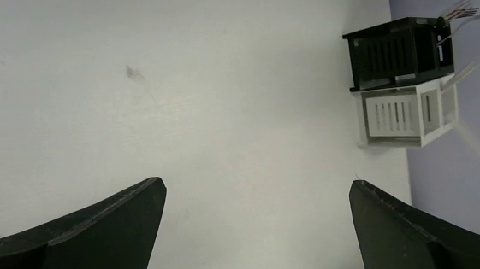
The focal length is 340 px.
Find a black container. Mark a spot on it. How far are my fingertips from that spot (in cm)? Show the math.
Where the fingertips would meet: pixel (258, 185), depth ≈ 14.9 cm
Black container: pixel (398, 52), depth ≈ 56.3 cm
Forward = object depth − fingertip depth = 56.3 − 14.9 = 41.4 cm
Right of the fingertips ≈ 22.2 cm
Down from the fingertips ≈ -17.8 cm
Distance = √(forward² + right² + down²) = √(41.4² + 22.2² + (-17.8)²) = 50.2 cm
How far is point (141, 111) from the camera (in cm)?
36.6
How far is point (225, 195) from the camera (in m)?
0.445
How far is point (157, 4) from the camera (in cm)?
37.7
